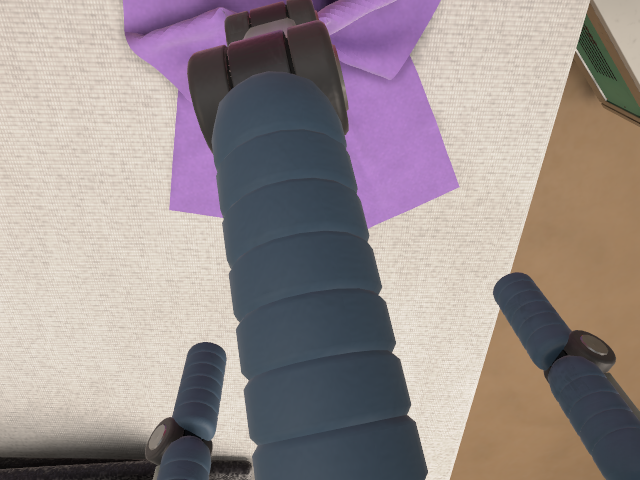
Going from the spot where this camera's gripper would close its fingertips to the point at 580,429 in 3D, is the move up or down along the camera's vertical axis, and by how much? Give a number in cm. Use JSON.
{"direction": "down", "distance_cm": 5.0}

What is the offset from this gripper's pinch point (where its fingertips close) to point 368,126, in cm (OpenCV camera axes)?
(4.4, -12.1, 32.9)

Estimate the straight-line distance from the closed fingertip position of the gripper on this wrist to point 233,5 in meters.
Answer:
0.348

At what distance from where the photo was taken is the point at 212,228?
1.830 ft

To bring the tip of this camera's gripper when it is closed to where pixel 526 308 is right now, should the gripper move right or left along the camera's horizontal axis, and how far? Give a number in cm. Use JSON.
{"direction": "right", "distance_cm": 6.6}

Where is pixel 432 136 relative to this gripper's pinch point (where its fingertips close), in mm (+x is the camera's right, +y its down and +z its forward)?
(113, -112, 339)

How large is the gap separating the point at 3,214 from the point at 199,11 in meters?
0.310

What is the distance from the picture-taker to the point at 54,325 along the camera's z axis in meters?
0.617

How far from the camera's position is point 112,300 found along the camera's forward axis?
60.2 centimetres

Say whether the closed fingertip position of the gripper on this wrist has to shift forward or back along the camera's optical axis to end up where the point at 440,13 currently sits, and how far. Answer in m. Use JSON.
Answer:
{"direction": "forward", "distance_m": 0.277}

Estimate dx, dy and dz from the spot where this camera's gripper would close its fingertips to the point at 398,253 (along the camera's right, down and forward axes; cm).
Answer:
(8.9, 1.4, 41.7)

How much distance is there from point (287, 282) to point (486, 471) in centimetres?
245.8

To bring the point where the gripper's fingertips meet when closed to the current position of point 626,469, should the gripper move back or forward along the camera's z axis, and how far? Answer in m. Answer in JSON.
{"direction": "back", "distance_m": 0.055}

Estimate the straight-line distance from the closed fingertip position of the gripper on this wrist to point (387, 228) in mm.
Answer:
404

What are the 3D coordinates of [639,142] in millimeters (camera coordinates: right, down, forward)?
(893, -273, 1361)

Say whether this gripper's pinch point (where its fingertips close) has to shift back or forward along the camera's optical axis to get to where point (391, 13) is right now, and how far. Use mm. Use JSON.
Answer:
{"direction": "forward", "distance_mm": 274}

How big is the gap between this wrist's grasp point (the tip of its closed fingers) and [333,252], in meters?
0.130

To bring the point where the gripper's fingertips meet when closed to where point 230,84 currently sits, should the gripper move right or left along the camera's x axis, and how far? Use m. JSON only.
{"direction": "left", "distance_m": 0.017}

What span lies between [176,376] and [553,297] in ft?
4.529

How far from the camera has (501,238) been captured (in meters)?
0.592
